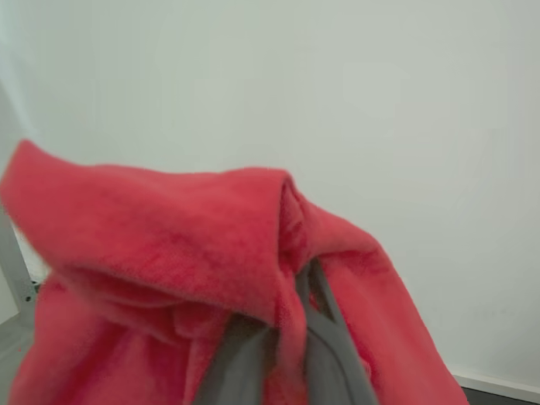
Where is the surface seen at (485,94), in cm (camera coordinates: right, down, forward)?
(27.8, -14.0, 48.4)

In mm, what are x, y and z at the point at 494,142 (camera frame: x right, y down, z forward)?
(301, -81, 497)

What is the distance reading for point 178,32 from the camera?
0.644 m

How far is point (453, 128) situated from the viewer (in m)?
0.514

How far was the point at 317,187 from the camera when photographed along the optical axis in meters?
0.629

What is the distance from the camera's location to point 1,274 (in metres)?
0.825

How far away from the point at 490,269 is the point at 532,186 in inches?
5.50

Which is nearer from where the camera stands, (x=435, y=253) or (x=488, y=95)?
(x=488, y=95)

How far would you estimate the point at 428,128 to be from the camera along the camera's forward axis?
527 millimetres

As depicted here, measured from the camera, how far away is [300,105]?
1.959 feet

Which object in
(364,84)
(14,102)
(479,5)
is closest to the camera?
(479,5)

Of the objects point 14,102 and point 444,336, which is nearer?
point 444,336

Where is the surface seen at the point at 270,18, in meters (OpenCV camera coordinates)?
(0.001, -0.265, 0.573)

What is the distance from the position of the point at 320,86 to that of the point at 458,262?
1.122 feet

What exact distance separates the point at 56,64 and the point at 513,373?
39.77 inches

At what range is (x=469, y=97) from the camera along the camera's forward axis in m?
0.494

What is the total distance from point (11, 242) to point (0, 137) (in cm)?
27.6

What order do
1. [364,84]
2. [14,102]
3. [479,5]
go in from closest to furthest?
[479,5]
[364,84]
[14,102]

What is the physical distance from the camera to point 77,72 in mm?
764

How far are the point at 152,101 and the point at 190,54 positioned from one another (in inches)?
4.64

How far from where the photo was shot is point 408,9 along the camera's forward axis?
19.44 inches

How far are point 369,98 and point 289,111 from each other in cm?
12.5

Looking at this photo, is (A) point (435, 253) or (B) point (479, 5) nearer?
(B) point (479, 5)
